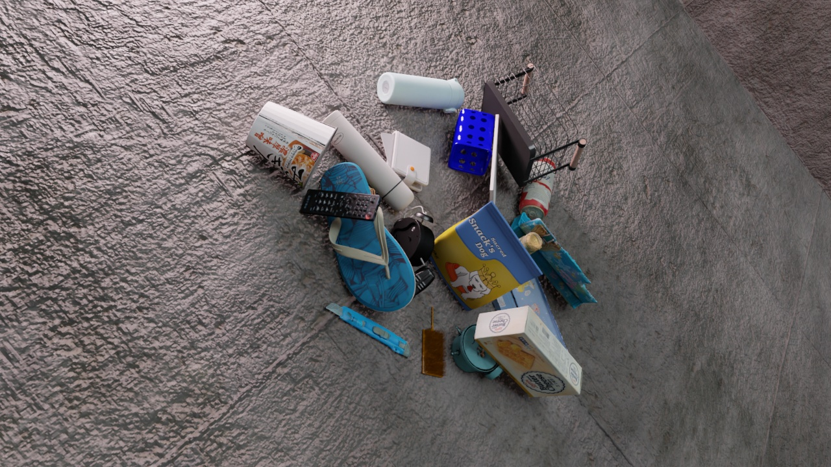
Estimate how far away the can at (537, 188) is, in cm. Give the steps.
Edge pixels: (544, 157), (530, 219)
True span ≈ 14.8 cm
Span in the image = √((544 − 530)² + (219 − 157)²) = 64 px
Focal length ≈ 600 px
Depth = focal length × true span / span in the image = 600 × 14.8 / 64 = 138.8 cm
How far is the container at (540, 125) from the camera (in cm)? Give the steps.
Edge pixels: (527, 63), (574, 170)
True span ≈ 26.2 cm
Span in the image = √((574 − 527)² + (170 − 63)²) = 117 px
Depth = focal length × true span / span in the image = 600 × 26.2 / 117 = 134.4 cm
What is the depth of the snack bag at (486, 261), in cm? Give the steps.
Edge pixels: (457, 222), (504, 294)
True span ≈ 15.7 cm
Span in the image = √((504 − 457)² + (294 − 222)²) = 86 px
Depth = focal length × true span / span in the image = 600 × 15.7 / 86 = 109.5 cm
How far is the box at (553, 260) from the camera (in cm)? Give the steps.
Edge pixels: (518, 215), (587, 303)
True span ≈ 23.9 cm
Span in the image = √((587 − 518)² + (303 − 215)²) = 112 px
Depth = focal length × true span / span in the image = 600 × 23.9 / 112 = 128.0 cm
